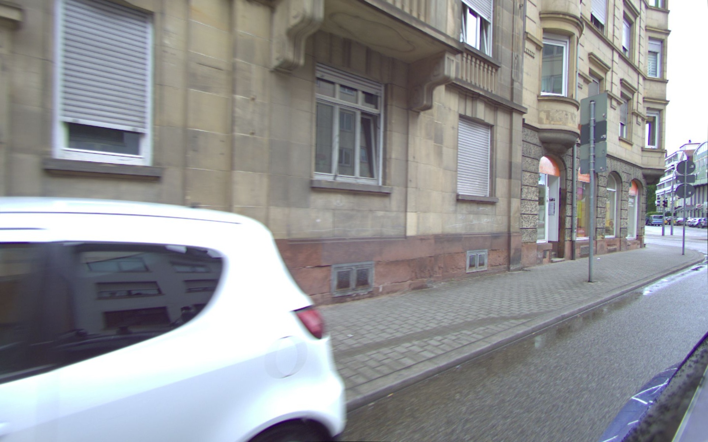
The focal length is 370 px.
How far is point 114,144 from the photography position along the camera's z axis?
169 inches

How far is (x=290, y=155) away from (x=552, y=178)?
1036 cm

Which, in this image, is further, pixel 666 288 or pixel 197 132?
pixel 666 288

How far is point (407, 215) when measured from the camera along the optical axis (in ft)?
21.8

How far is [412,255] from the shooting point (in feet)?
22.0

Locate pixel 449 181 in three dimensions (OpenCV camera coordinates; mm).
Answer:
(2137, -728, 7829)

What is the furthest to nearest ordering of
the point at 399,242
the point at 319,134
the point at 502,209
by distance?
1. the point at 502,209
2. the point at 399,242
3. the point at 319,134

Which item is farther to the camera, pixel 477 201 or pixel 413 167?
pixel 477 201

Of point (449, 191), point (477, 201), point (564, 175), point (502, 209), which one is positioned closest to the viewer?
point (449, 191)

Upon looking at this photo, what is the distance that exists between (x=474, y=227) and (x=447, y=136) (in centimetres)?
216

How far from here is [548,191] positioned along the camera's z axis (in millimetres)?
11275

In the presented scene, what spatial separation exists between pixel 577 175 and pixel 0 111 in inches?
540

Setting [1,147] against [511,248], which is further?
[511,248]

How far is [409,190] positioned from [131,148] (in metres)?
4.36

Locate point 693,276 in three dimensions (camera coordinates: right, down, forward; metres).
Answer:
(9.28, 1.55, 9.86)

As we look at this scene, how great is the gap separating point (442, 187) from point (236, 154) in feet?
14.5

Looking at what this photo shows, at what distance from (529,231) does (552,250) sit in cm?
169

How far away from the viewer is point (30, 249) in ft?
4.09

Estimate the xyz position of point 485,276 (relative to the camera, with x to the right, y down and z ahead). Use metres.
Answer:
(3.11, 1.31, 8.35)

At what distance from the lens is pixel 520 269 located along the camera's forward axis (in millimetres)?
9494

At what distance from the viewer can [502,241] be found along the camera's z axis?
9151 mm

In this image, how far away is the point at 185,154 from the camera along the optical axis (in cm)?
447

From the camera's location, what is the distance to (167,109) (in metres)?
4.35
